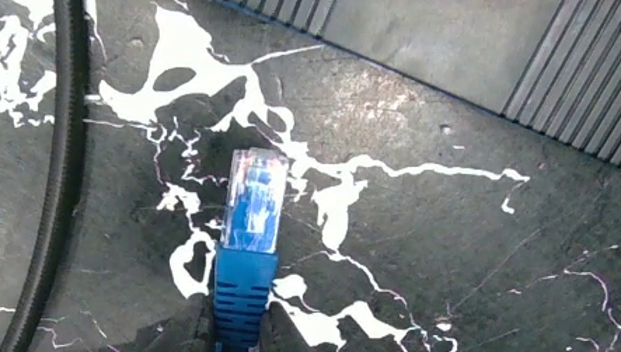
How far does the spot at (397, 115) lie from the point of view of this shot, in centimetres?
approximately 14.7 cm
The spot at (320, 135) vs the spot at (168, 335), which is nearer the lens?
the spot at (168, 335)
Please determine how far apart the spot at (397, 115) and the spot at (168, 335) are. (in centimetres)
approximately 7.3 cm
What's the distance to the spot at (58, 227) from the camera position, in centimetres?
approximately 14.1 cm
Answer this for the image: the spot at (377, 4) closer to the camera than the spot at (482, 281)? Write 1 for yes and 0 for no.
1
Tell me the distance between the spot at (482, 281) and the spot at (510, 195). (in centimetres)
approximately 2.4 cm
